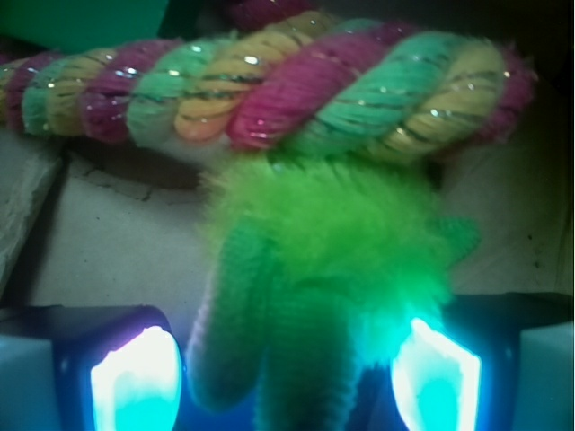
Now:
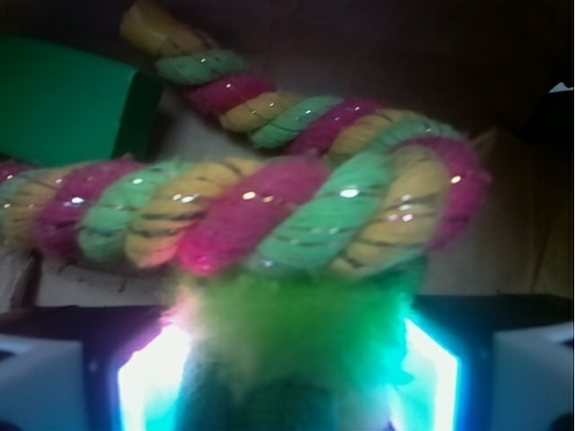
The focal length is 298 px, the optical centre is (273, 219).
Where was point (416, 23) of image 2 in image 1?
out of view
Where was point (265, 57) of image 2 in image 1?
out of view
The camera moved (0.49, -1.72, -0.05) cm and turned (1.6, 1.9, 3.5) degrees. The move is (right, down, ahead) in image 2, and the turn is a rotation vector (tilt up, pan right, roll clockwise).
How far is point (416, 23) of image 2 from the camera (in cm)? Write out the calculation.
Same point in image 1: out of view, so can't triangulate
Depth by eye ≈ 8.0 cm
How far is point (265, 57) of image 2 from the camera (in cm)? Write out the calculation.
Same point in image 1: out of view, so can't triangulate
Depth by eye ≈ 8.6 cm
